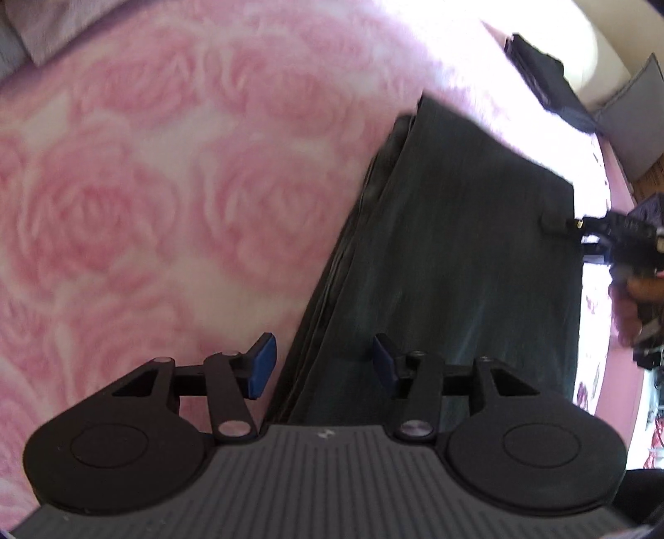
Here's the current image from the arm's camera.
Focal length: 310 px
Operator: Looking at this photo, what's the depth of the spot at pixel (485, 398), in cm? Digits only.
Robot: 6.9
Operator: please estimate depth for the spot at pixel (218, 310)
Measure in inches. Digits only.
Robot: 7.3
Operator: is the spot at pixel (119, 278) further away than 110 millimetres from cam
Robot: Yes.
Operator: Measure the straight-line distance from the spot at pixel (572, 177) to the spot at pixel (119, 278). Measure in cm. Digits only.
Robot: 72.9
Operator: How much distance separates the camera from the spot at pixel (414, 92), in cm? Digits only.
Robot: 32.1
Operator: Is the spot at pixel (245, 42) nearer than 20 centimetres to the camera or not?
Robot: No.
